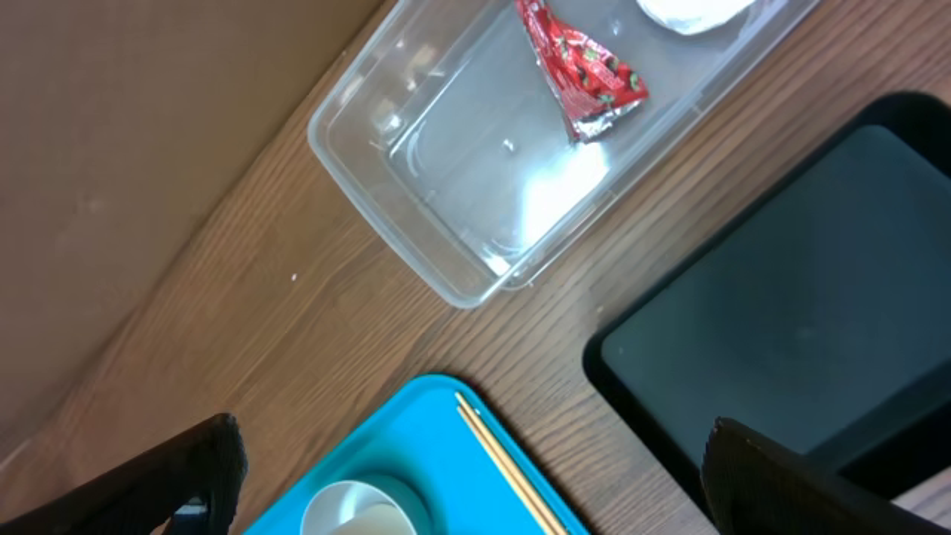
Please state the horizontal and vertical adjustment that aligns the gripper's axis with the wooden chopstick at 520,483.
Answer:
4.0 cm right and 26.2 cm down.
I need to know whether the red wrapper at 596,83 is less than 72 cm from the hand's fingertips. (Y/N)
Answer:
Y.
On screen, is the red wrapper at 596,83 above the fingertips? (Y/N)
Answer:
Y.
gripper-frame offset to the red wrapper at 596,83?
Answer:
9.2 cm right, 4.5 cm up and 31.4 cm forward.
